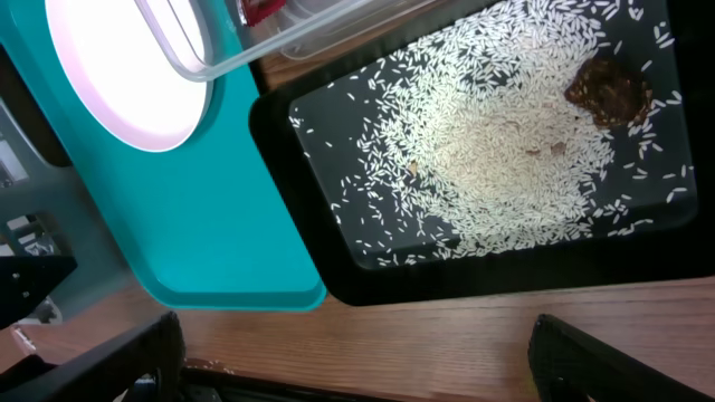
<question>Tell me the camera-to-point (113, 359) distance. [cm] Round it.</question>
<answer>7</answer>
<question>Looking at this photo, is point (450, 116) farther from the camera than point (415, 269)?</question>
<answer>No</answer>
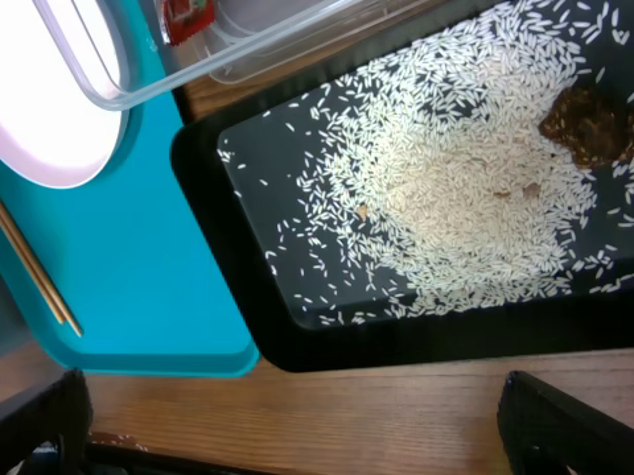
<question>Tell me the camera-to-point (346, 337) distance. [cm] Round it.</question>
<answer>32</answer>
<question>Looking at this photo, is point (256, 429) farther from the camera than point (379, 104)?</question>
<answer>Yes</answer>
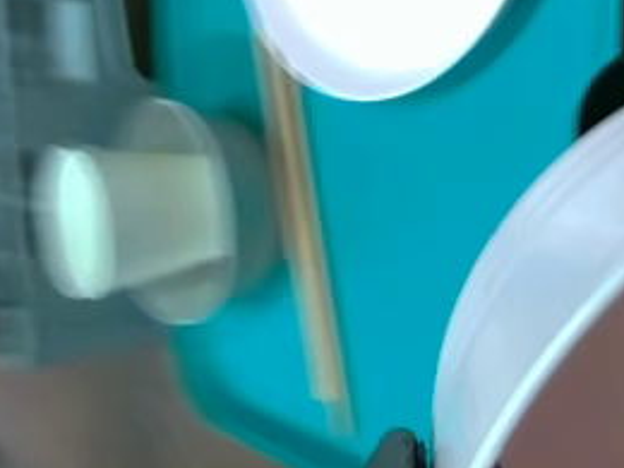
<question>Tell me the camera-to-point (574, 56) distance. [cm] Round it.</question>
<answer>28</answer>
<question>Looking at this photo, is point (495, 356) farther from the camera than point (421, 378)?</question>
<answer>No</answer>
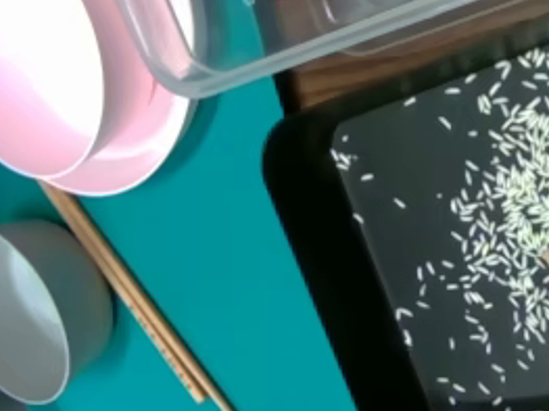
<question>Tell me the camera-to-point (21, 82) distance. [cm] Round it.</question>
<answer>42</answer>
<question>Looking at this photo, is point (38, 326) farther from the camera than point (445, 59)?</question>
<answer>Yes</answer>
